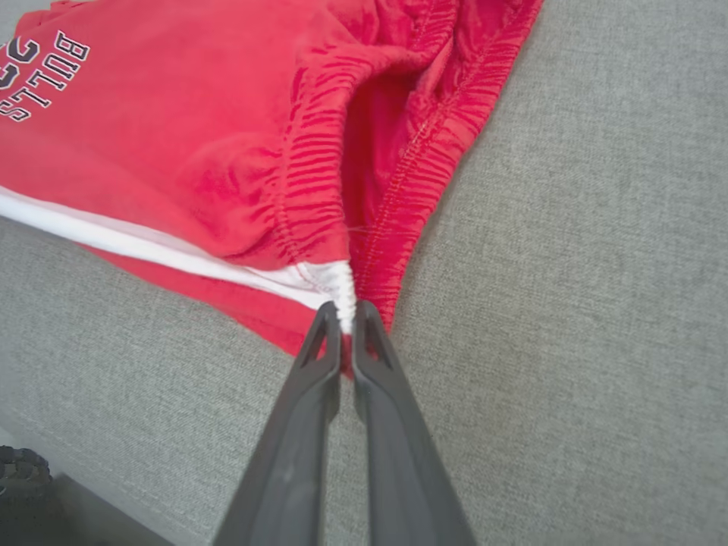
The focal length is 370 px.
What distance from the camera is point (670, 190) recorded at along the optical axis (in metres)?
0.121

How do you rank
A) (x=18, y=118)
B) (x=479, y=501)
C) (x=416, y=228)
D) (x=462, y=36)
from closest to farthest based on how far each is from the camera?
1. (x=479, y=501)
2. (x=416, y=228)
3. (x=462, y=36)
4. (x=18, y=118)

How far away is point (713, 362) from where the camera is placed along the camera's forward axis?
0.103 meters

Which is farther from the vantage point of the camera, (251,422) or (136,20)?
(136,20)

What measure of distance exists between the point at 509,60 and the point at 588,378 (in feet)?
0.399

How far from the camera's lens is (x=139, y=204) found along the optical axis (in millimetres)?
147

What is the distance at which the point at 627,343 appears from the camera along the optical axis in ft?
0.358

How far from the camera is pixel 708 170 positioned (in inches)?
4.77

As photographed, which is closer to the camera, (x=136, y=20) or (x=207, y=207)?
(x=207, y=207)

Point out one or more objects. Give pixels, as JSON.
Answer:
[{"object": "gathered waistband", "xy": [313, 167]}]

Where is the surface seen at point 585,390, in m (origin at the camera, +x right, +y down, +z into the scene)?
(0.063, 0.034, 0.107)

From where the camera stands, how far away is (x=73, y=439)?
5.52 inches

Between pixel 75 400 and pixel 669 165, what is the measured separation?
23.6 cm

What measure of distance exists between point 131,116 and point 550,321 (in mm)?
197

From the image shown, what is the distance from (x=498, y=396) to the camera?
0.111 metres

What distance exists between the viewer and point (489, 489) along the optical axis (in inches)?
4.06

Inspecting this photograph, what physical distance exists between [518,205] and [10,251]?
9.08 inches

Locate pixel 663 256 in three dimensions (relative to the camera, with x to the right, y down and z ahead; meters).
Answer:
(0.093, -0.005, 0.114)
